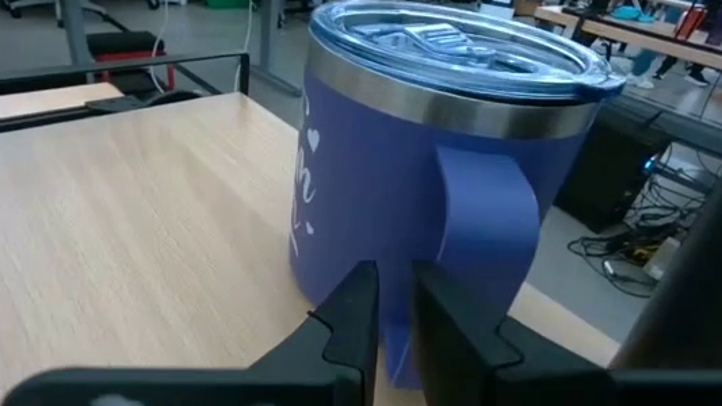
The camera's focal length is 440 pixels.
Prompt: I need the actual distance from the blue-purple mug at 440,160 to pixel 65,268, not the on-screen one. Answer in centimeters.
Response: 15.5 cm.

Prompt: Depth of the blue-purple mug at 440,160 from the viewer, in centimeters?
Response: 11.8 cm.

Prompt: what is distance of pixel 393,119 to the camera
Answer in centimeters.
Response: 12.4 cm.

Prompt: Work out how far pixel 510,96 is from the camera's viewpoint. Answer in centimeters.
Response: 11.7 cm.

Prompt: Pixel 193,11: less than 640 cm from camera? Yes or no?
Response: Yes.

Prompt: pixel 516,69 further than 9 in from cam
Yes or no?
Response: No.

